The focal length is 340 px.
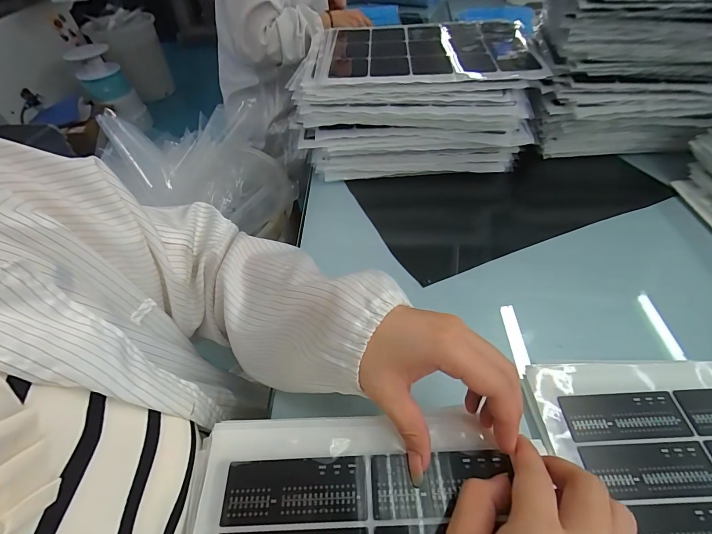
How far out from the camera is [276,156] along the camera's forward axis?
99.5 centimetres

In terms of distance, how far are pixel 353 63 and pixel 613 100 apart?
0.35m

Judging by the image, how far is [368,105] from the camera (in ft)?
1.42

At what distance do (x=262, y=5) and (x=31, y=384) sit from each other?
32.32 inches

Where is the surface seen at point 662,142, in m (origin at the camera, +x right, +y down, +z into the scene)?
(0.441, -0.179, 0.487)

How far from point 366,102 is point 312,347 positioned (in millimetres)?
331

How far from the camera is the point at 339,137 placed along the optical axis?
1.520ft

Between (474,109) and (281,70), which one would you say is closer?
(474,109)

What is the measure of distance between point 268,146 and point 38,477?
0.94 metres

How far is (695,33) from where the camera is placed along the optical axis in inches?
14.35

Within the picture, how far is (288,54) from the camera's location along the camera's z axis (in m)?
0.79

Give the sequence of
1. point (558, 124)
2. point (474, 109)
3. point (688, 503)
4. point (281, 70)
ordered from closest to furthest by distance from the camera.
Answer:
point (688, 503)
point (474, 109)
point (558, 124)
point (281, 70)

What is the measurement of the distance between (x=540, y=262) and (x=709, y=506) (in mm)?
461

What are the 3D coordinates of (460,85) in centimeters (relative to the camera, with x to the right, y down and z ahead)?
(12.7, -21.9, 41.0)

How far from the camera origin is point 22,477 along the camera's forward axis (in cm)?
15.0

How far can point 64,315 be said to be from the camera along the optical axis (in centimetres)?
19.0

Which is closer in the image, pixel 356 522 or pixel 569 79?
pixel 356 522

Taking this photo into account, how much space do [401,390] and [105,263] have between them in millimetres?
222

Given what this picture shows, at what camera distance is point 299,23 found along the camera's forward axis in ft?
2.53

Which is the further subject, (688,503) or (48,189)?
(688,503)

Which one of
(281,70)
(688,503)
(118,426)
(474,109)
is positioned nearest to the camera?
(118,426)

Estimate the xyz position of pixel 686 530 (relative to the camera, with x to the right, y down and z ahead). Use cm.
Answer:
(22.7, 18.1, 23.3)

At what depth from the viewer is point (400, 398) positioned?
21.8 cm
